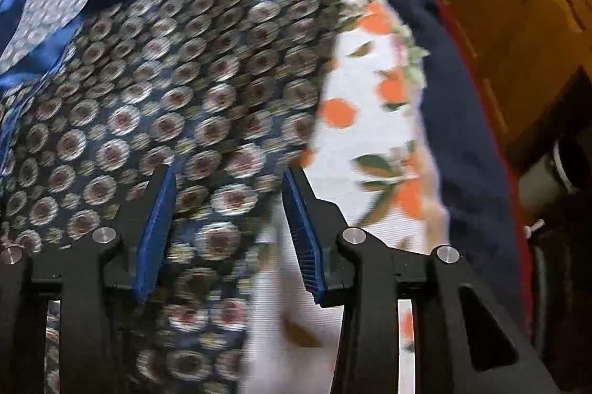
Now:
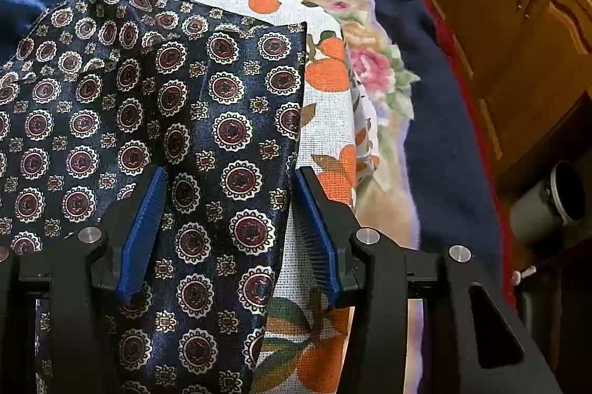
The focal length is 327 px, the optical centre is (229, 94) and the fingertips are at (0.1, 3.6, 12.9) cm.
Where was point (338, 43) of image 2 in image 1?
[376, 14]
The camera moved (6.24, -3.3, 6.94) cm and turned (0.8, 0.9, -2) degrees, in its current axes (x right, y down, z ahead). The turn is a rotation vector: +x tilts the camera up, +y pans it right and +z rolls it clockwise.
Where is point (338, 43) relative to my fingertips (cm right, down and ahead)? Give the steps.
In image 1: (376, 14)
Lens distortion: too large to triangulate
Depth ≈ 18.2 cm
Right of the camera ≈ 6.4 cm
Down from the camera ≈ -3.0 cm
Offset = (right, down, depth) - fingertips = (6.4, -3.0, 18.2) - (0.1, 3.6, 12.9) = (6.3, -6.6, 5.3) cm
Between the fingers? no
